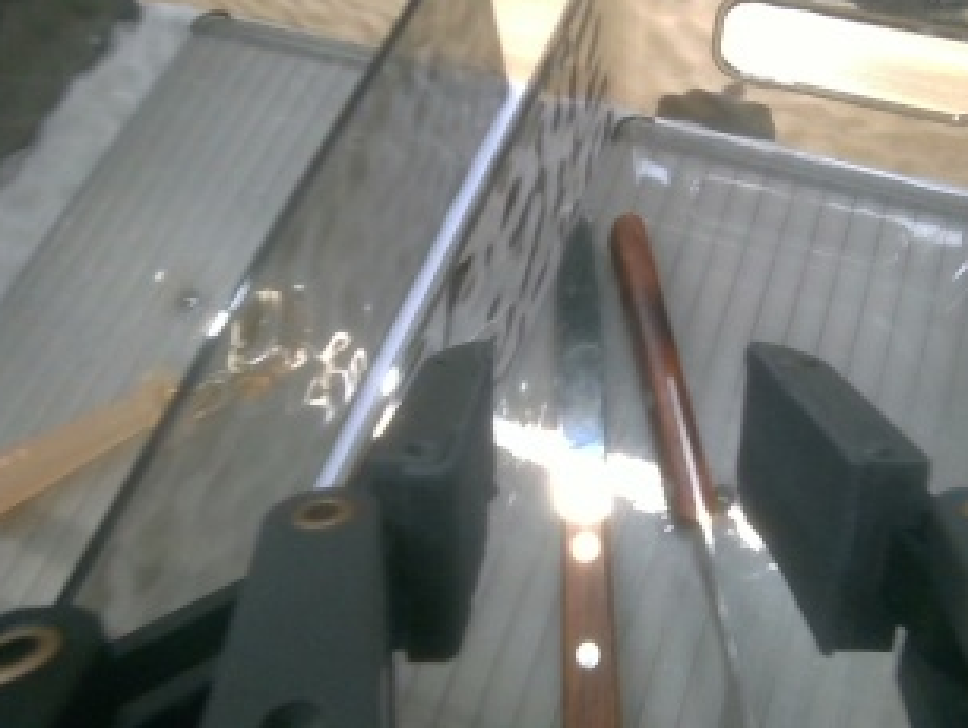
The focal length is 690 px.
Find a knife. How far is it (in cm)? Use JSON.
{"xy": [580, 482], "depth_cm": 20.8}
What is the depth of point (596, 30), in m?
0.211
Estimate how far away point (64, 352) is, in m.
0.244
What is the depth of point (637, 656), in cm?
19.0
